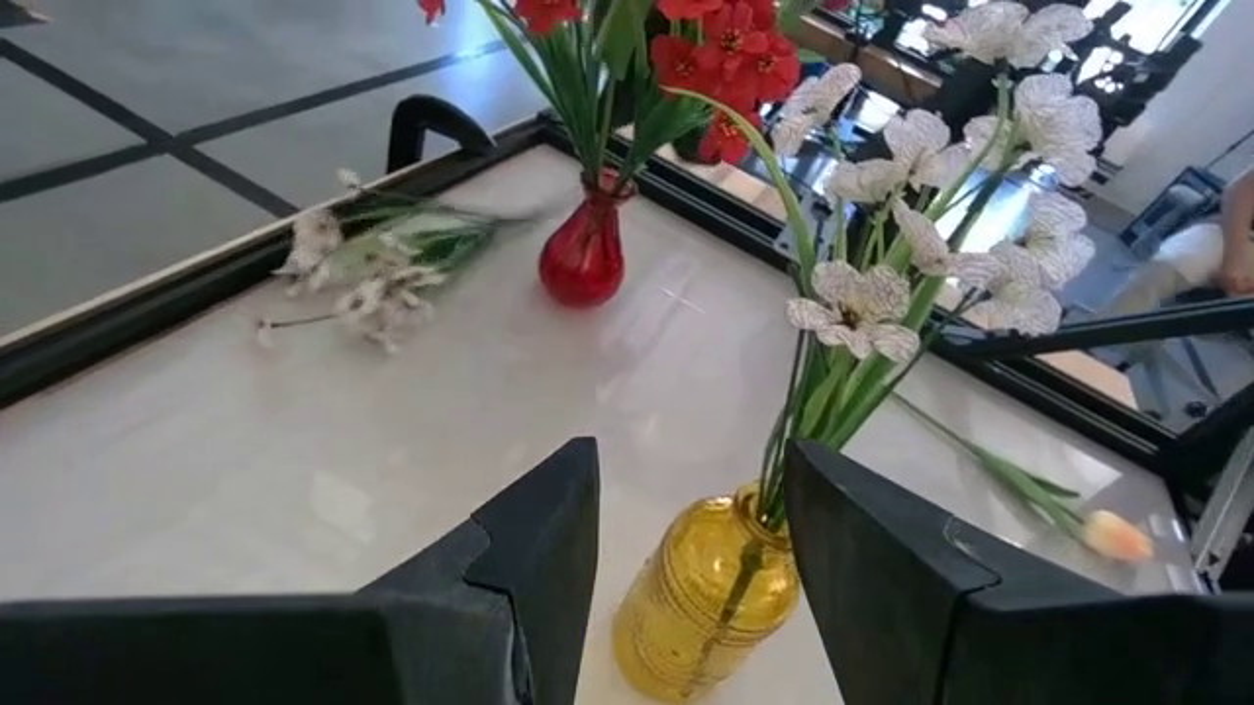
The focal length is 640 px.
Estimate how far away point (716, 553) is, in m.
0.268
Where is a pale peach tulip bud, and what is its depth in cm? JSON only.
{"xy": [1117, 539], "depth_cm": 49.6}
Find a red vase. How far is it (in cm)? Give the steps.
Pixel: (580, 255)
Edges: (559, 300), (634, 187)
Size in pixels = sqrt((634 - 559)^2 + (300 - 187)^2) = 136 px
Actual size ≈ 10.5 cm
Depth = focal length * actual size / size in pixels = 640 * 10.5 / 136 = 49.4 cm
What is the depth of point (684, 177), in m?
0.726
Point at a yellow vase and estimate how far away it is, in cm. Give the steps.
Pixel: (716, 588)
Edges: (657, 548), (754, 645)
Size in pixels = sqrt((754 - 657)^2 + (645 - 548)^2) = 137 px
Actual size ≈ 5.7 cm
Depth = focal length * actual size / size in pixels = 640 * 5.7 / 137 = 26.6 cm
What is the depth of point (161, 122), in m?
1.917
